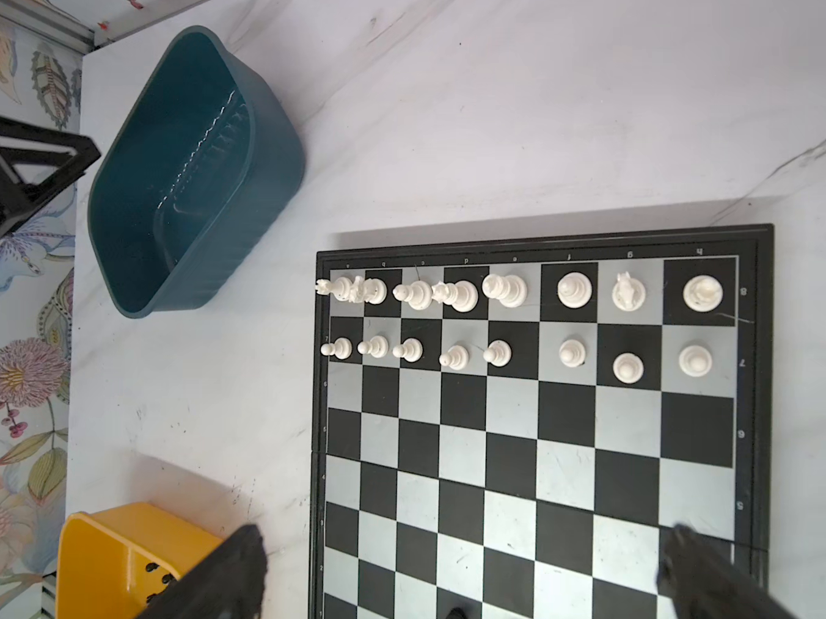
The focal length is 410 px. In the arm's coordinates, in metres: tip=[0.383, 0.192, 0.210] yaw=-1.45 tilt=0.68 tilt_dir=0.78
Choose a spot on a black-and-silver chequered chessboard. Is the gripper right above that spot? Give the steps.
Black-and-silver chequered chessboard: pixel (502, 485)
Going straight down, the gripper lands at: (583, 417)
Offset right in the picture ≈ -0.053 m
Offset up in the picture ≈ -0.047 m
Picture right, in the arm's axes = (cos(yaw), sin(yaw)) = (cos(-1.45), sin(-1.45)) = (0.121, -0.993)
Picture up, in the arm's axes = (-sin(yaw), cos(yaw)) = (0.993, 0.121)
Move = offset right × picture right + offset up × picture up = -0.053 × (0.121, -0.993) + (-0.047) × (0.993, 0.121) = (-0.053, 0.047) m
New position = tip + move = (0.383, 0.192) + (-0.053, 0.047) = (0.330, 0.239) m
Distance to move = √((-0.053)² + 0.047²) = 0.071 m
Lined up (within 0.02 m)? 0.071 ≥ 0.02, so no
